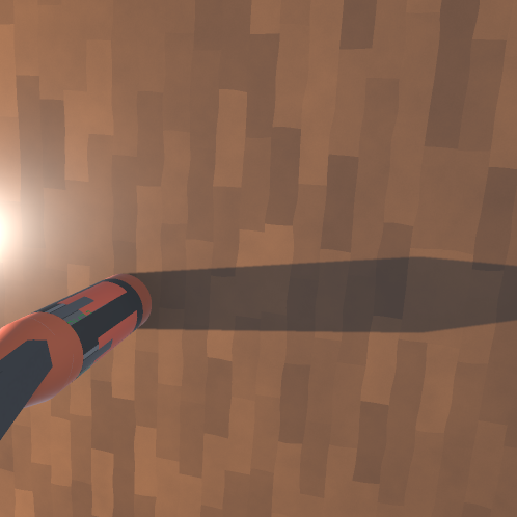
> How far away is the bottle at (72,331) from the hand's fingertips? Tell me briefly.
17.0cm in a straight line.
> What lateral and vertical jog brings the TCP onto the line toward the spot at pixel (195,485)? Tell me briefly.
The move is 6.1cm to the left and 26.1cm down.
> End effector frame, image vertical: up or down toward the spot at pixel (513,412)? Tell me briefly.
Camera frame says down.
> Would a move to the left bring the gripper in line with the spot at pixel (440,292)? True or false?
False.
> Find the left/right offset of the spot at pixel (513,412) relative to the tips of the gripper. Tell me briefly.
I'd say 17.5cm to the right.
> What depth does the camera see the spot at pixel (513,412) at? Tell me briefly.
I'd estimate 25.5cm.
